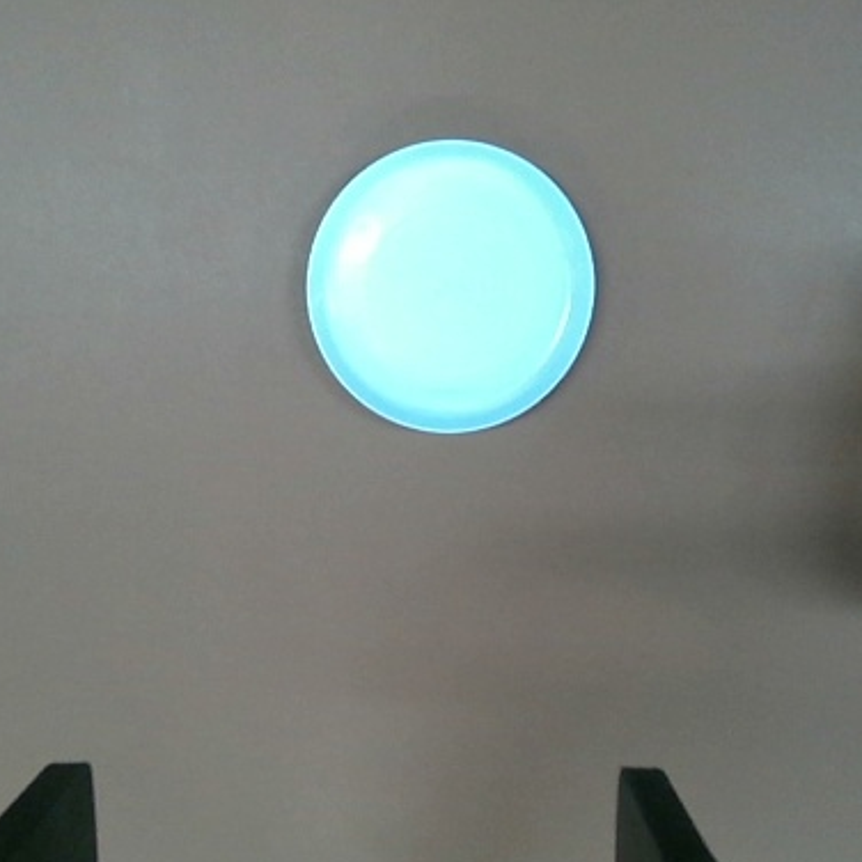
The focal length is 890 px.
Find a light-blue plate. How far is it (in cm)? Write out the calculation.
Location: (452, 290)
Edge pixels: (450, 140), (450, 432)
Span in pixels = 432 − 140 = 292 px
True span ≈ 18.5 cm
Distance from the camera = focal length × true span / span in pixels = 890 × 18.5 / 292 = 56.4 cm
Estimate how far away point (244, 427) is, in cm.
61.7
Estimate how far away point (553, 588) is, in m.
0.63
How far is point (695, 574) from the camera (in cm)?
62.4
